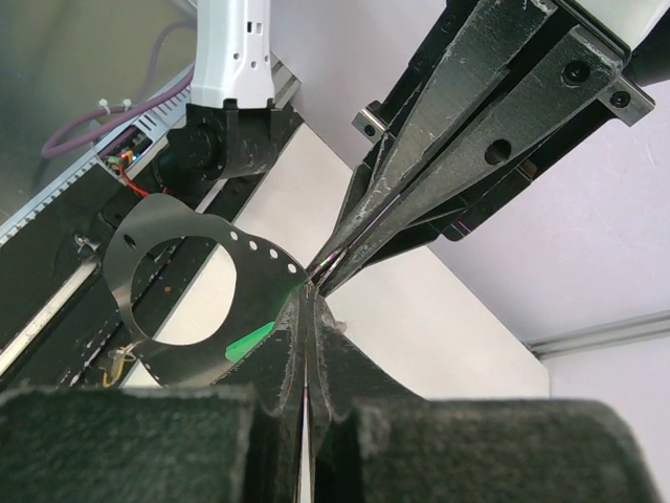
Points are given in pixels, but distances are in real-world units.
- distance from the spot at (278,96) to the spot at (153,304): 15.1 inches
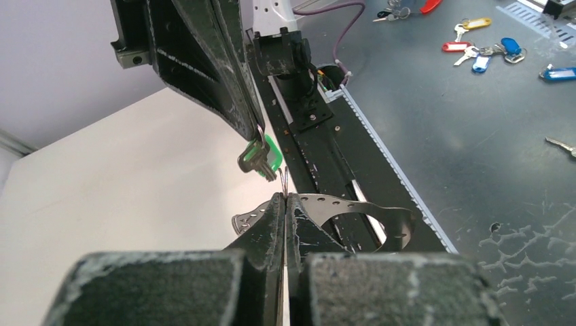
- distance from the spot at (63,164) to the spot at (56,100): 7.2 inches
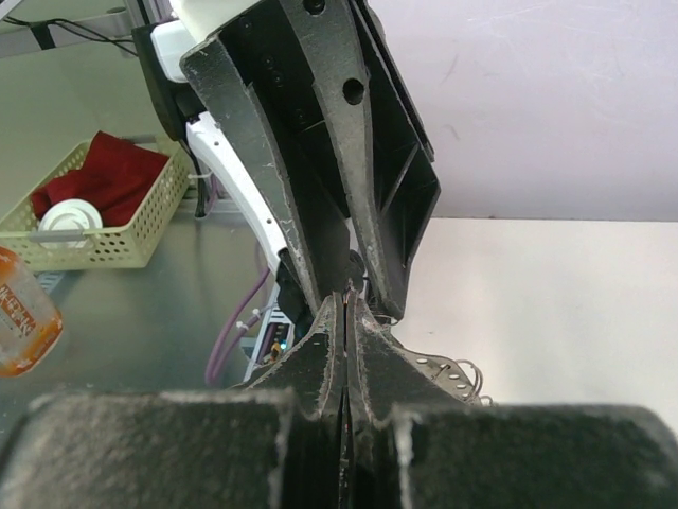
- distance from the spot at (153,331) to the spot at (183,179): 12.8 inches
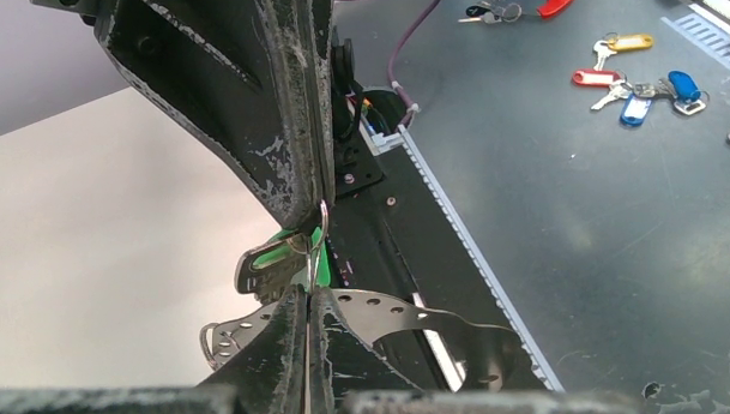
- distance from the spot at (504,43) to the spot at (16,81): 27.4 inches
